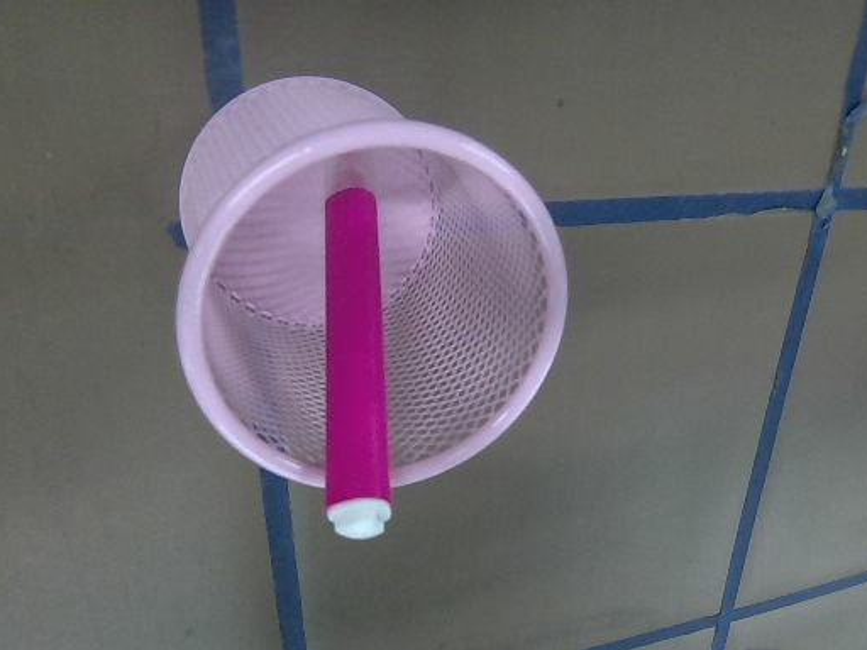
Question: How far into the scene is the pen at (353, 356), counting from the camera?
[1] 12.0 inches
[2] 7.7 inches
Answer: 2

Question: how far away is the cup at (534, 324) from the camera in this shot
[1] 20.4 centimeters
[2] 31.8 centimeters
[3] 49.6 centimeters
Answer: 1

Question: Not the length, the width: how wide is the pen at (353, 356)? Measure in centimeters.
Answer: 1.4 centimeters

